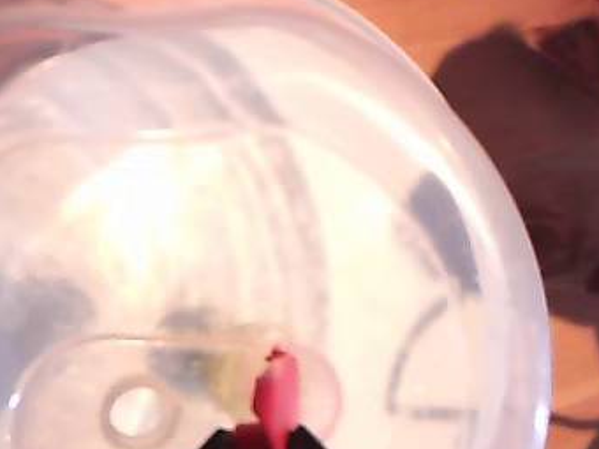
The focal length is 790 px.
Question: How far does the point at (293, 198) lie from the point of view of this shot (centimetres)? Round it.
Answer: Approximately 20 centimetres.

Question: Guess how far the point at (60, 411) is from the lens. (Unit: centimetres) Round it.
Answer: Looks like 19 centimetres.

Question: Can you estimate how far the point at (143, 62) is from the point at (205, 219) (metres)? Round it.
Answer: About 0.04 metres apart.

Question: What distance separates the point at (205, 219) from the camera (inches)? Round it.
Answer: Depth: 8 inches.

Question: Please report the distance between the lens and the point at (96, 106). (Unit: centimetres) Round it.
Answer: Around 18 centimetres.

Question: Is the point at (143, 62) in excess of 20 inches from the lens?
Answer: nope

